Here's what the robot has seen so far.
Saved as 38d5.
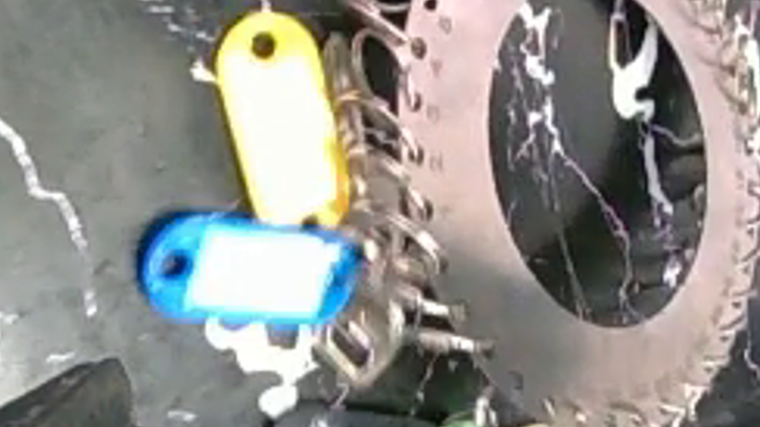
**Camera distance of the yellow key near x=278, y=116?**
249 mm

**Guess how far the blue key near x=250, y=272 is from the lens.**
250 mm

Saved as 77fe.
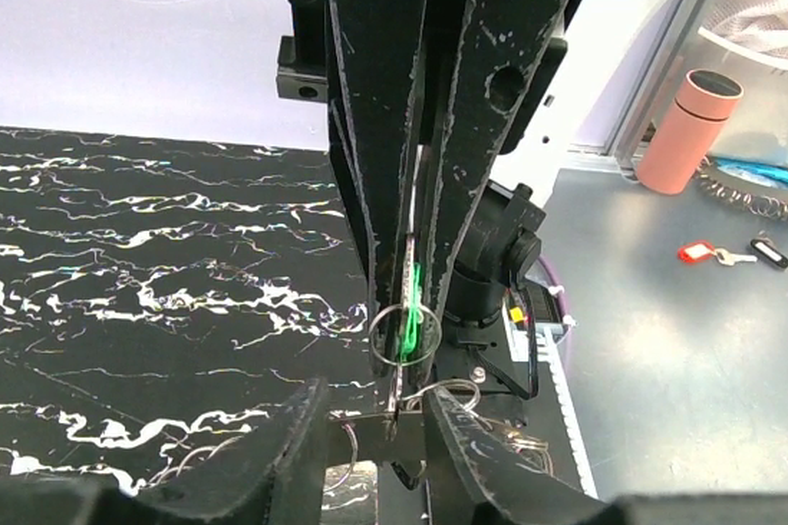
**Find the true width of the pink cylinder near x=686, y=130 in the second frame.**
64 mm

